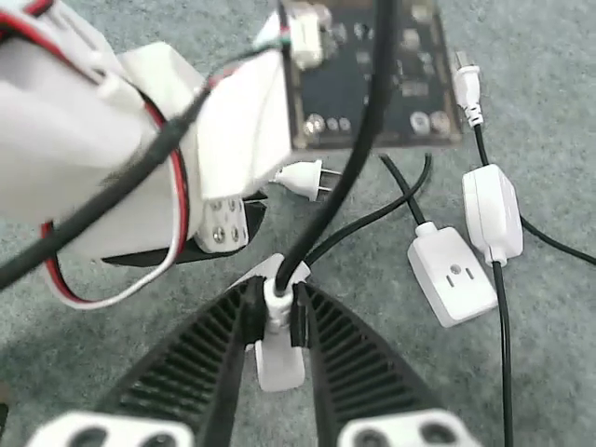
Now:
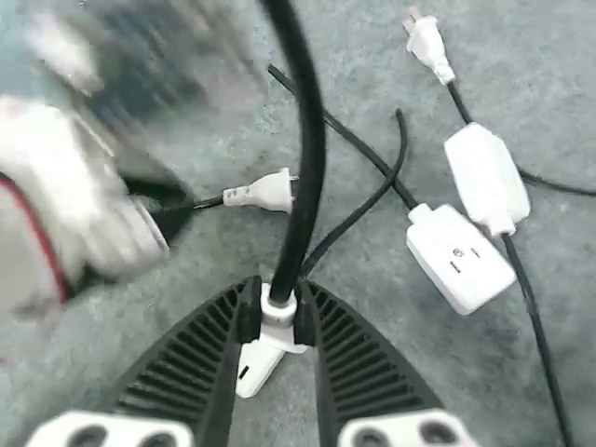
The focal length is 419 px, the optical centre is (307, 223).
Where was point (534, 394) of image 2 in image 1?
[490, 411]
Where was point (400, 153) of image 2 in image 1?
[421, 175]
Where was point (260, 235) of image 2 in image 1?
[280, 213]
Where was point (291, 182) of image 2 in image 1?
[322, 173]
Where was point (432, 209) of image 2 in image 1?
[438, 228]
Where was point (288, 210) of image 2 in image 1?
[312, 197]
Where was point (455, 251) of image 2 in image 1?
[452, 268]
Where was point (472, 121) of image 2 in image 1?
[490, 163]
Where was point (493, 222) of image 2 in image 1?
[489, 250]
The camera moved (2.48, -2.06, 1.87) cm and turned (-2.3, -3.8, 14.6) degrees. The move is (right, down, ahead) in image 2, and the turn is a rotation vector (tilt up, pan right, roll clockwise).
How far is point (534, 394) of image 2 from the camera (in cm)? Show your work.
In image 1: (490, 411)
Lens distortion: small
Corrected for the turn = (490, 411) rotated by (2.3, 3.8, -14.6) degrees = (562, 341)
Shift in y = 341 − 394 = -53 px
Pixels from centre = 341 − 223 = 118 px
Depth = (focal length × move down − pixels from centre × move ahead) ÷ shift = (419 × (-2.06) − 118 × 1.87) ÷ (-53) = (-863.14 − 220.66) ÷ (-53) = -1083.8 ÷ (-53) = 20.4 cm
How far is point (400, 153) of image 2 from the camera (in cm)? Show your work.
In image 1: (421, 175)
Lens distortion: small
Corrected for the turn = (421, 175) rotated by (2.3, 3.8, -14.6) degrees = (434, 125)
Shift in x = 434 − 400 = 34 px
Pixels from centre = 434 − 307 = 127 px
Depth = (focal length × move right − pixels from centre × move ahead) ÷ shift = (419 × 2.48 − 127 × 1.87) ÷ 34 = (1039.12 − 237.49) ÷ 34 = 801.63 ÷ 34 = 23.6 cm
